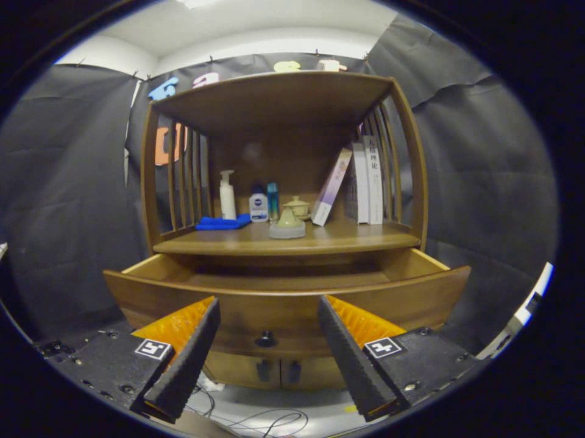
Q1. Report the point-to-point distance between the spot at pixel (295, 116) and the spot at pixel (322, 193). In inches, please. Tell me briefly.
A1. About 11.0 inches.

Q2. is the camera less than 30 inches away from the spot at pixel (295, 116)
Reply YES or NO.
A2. YES

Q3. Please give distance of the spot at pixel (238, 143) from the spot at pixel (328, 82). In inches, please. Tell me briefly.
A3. roughly 16.3 inches

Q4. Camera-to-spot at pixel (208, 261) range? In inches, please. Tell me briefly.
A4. About 19.9 inches.

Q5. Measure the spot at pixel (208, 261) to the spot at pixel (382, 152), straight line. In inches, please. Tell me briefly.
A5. Around 22.7 inches, point to point.

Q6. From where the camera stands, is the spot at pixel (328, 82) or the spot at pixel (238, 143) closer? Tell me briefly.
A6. The spot at pixel (328, 82) is closer to the camera.

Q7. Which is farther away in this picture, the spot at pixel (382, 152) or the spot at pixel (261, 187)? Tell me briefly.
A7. The more distant is the spot at pixel (261, 187).

